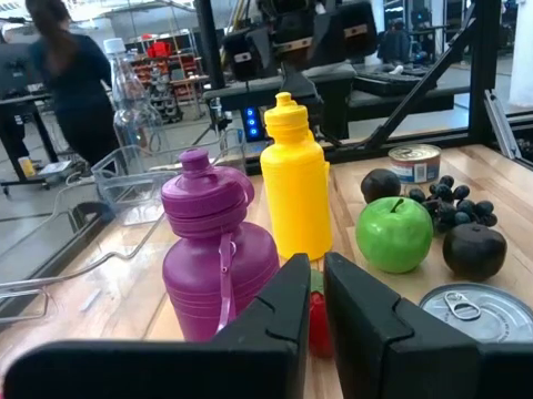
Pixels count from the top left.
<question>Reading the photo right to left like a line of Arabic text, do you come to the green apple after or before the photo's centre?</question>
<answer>before</answer>
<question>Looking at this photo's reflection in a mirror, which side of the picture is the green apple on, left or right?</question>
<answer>left</answer>
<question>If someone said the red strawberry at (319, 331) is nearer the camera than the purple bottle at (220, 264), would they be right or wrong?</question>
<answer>wrong</answer>
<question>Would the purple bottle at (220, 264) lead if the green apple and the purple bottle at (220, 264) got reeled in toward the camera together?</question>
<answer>yes</answer>
